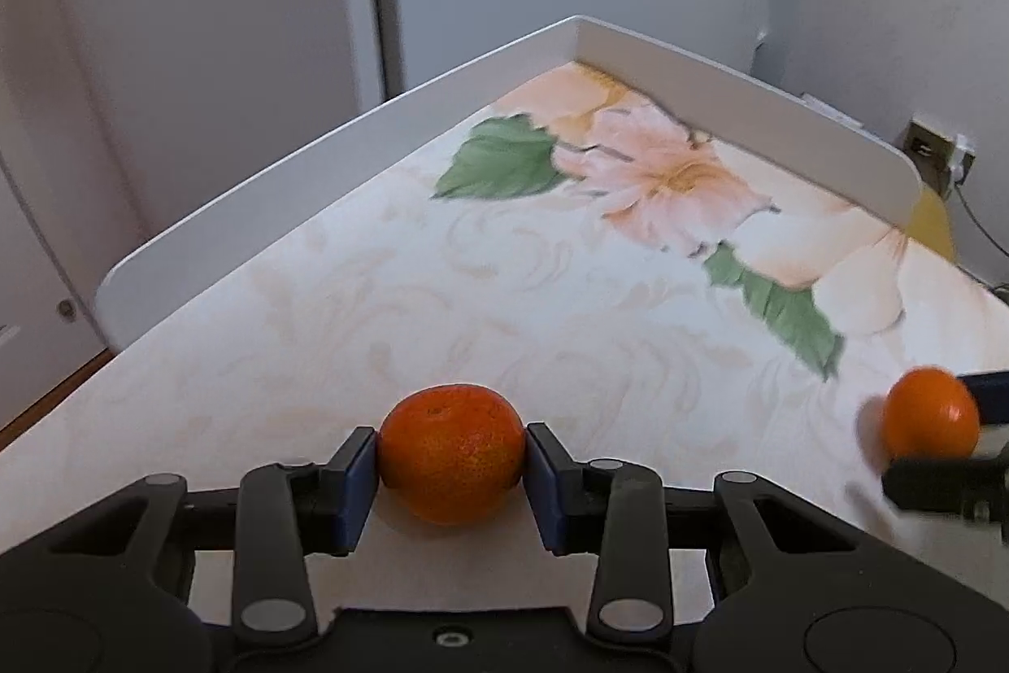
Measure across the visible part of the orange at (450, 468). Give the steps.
True span ~ 3.3 cm
Endpoints: (450, 385), (450, 524)
Span in pixels = 524 - 385 = 139 px
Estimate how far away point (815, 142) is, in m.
0.24
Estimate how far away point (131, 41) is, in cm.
56.4
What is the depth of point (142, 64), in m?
0.57
